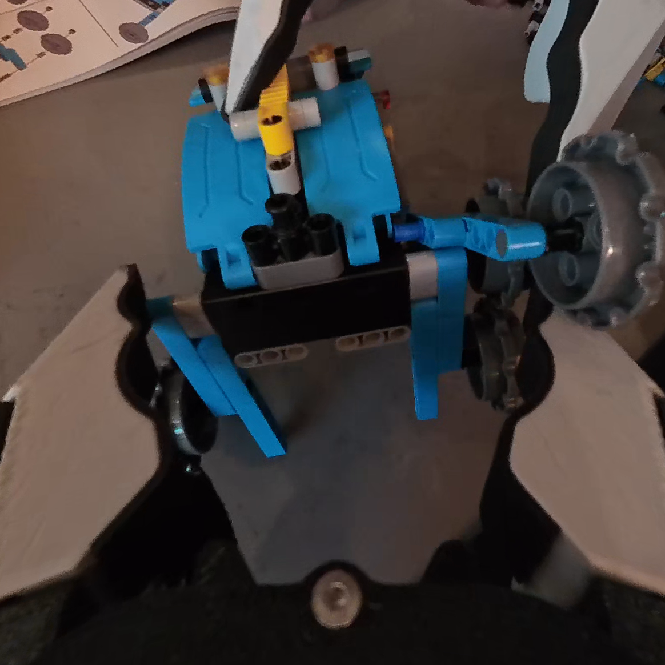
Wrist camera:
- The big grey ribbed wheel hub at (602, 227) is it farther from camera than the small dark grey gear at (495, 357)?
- No.
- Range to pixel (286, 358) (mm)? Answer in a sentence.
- Pixel (286, 358) has a depth from the camera of 140 millimetres.
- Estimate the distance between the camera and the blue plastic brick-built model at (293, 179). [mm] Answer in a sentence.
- The z-distance from the camera to the blue plastic brick-built model at (293, 179) is 116 millimetres.
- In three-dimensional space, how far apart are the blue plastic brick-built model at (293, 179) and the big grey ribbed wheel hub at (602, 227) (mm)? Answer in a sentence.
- The vector from the blue plastic brick-built model at (293, 179) to the big grey ribbed wheel hub at (602, 227) has a length of 72 millimetres.
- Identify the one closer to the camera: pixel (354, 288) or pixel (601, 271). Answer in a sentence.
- In the comparison between pixel (354, 288) and pixel (601, 271), the closer to the camera is pixel (601, 271).
